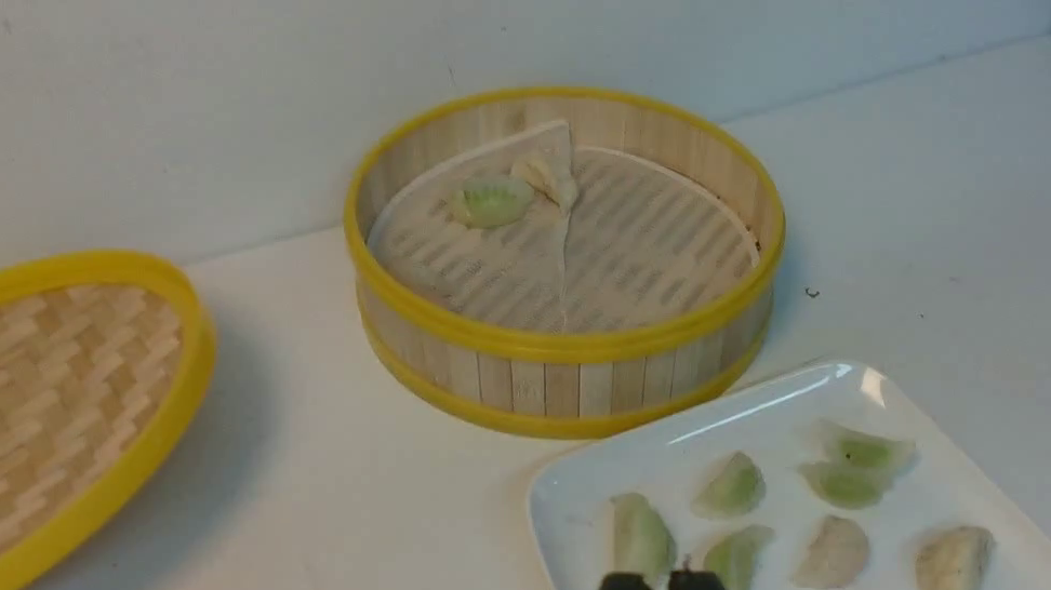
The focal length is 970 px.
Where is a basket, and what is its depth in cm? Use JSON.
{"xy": [611, 336], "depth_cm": 49.2}
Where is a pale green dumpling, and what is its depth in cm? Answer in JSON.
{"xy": [731, 495], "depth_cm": 49.8}
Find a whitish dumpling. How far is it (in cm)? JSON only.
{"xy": [953, 558], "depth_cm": 47.1}
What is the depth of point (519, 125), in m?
0.655
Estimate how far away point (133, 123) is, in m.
0.550
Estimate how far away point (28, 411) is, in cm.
49.7
